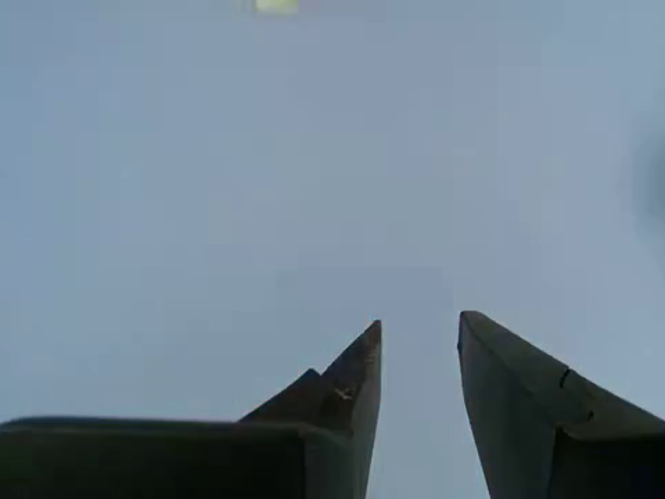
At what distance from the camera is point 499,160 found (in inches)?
8.41

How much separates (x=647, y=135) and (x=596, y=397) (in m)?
0.230

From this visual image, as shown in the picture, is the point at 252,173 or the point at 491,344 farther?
the point at 252,173

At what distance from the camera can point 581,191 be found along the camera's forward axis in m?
0.219

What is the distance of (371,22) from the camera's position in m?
0.211

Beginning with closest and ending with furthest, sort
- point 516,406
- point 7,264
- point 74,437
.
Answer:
1. point 74,437
2. point 516,406
3. point 7,264

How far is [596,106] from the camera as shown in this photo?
226 mm

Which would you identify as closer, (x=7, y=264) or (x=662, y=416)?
(x=7, y=264)

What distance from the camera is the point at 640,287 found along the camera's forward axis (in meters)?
0.219

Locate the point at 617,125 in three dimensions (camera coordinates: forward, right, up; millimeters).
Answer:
(226, 151, 66)

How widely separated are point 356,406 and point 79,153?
0.171 meters

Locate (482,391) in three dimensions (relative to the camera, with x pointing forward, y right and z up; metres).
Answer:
(0.083, 0.029, -0.027)

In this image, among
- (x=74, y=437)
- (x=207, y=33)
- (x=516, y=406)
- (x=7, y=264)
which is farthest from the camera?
(x=207, y=33)

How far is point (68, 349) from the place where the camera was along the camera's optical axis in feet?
0.582

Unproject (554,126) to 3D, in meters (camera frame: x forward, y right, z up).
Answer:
(0.220, 0.114, 0.063)

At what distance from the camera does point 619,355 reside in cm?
21.3

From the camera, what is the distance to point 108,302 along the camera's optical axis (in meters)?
0.181

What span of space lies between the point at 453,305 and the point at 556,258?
60 millimetres

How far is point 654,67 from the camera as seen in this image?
0.234 meters

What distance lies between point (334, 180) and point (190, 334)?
0.088 meters

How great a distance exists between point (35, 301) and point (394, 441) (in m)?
0.153

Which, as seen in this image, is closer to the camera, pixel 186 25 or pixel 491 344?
pixel 491 344

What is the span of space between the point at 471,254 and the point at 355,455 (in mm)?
157
